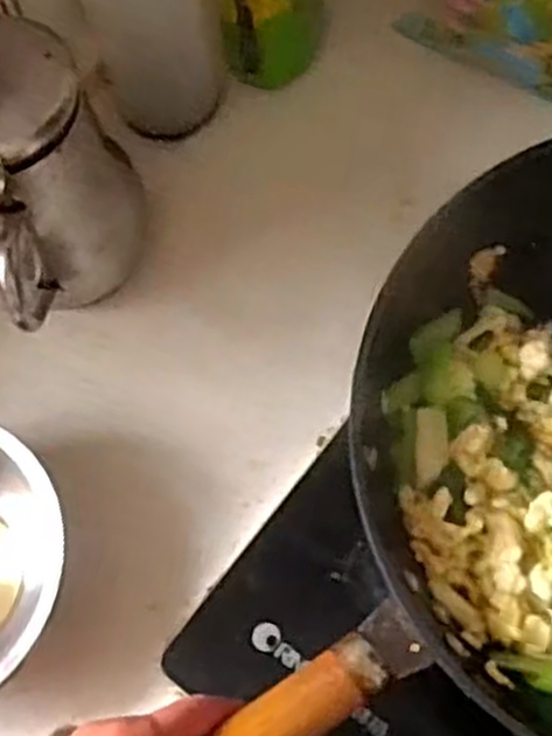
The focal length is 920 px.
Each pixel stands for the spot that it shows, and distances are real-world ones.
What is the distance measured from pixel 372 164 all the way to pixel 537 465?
27.1 centimetres

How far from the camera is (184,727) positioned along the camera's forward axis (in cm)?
38.3

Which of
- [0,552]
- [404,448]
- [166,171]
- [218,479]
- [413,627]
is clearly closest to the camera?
[413,627]

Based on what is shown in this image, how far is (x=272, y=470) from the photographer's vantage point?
1.917 feet

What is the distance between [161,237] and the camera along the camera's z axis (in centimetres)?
66.2

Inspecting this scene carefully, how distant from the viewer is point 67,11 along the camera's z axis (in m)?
0.61

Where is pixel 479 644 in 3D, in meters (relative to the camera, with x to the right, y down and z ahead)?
(0.099, 0.135, 0.440)

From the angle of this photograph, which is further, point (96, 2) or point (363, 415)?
point (96, 2)

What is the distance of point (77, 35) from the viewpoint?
2.030 ft

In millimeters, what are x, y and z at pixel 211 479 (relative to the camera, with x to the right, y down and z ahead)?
(-41, 72, 590)

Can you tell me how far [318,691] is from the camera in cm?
39.1

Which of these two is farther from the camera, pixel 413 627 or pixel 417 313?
pixel 417 313

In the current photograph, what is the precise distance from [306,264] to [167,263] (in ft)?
0.32

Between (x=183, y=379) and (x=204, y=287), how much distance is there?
2.66 inches

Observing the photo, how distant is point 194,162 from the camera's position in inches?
26.87

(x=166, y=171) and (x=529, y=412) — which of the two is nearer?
(x=529, y=412)

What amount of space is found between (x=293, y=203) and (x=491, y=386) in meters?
0.24

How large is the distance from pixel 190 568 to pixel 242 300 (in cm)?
18.6

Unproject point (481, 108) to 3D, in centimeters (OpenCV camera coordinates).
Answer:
(14.5, -18.2, 65.6)

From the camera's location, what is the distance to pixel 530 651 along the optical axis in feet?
1.44

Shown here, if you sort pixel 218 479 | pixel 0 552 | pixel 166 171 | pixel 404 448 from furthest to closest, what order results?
pixel 166 171 > pixel 218 479 > pixel 0 552 > pixel 404 448

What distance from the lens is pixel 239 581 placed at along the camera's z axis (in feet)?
1.81

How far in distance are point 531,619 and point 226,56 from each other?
1.464ft
